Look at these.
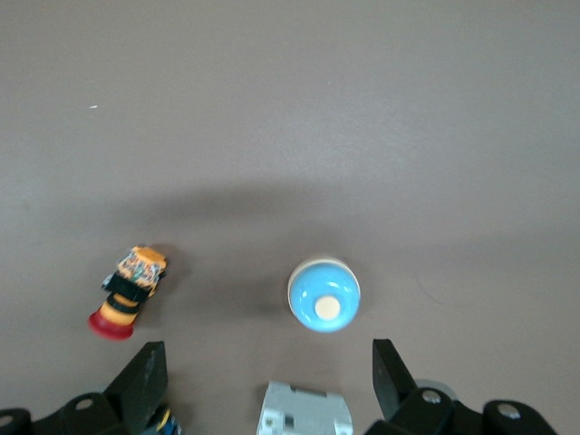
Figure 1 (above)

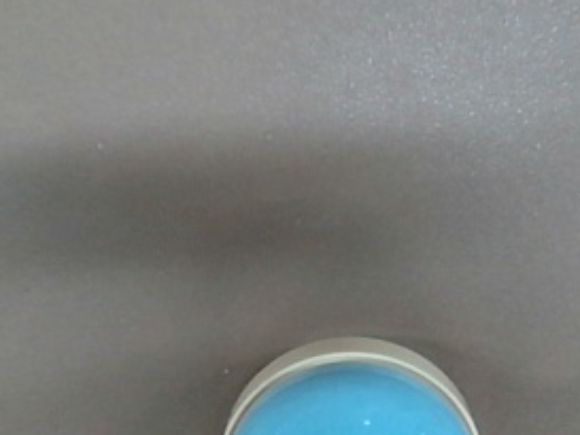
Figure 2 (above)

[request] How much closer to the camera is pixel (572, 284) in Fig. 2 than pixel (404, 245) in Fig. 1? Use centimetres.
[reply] 12.4
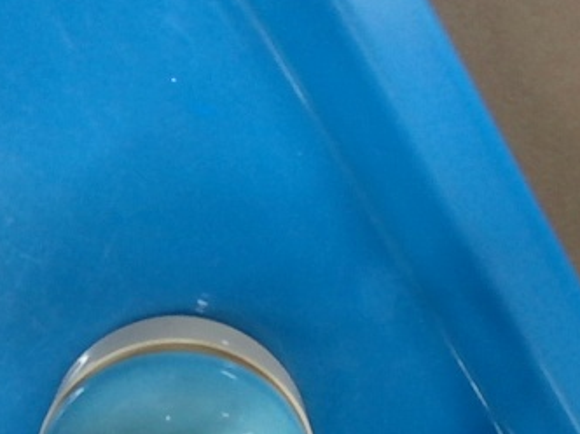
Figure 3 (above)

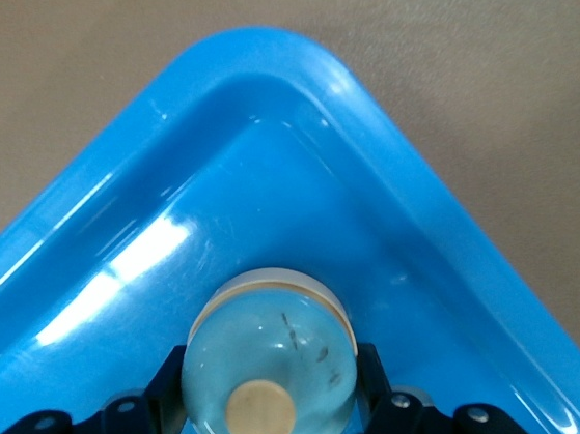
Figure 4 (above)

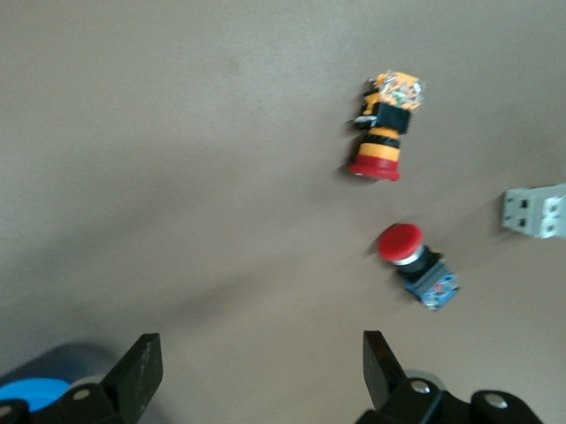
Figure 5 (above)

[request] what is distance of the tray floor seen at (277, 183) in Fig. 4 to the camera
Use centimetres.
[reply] 14.8
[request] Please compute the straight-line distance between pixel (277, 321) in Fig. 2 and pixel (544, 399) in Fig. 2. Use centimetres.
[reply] 6.9
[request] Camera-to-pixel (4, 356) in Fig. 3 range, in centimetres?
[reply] 15.1
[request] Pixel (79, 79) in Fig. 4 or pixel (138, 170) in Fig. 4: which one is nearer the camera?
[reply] pixel (138, 170) in Fig. 4
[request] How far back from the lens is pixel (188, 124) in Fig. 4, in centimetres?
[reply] 12.1
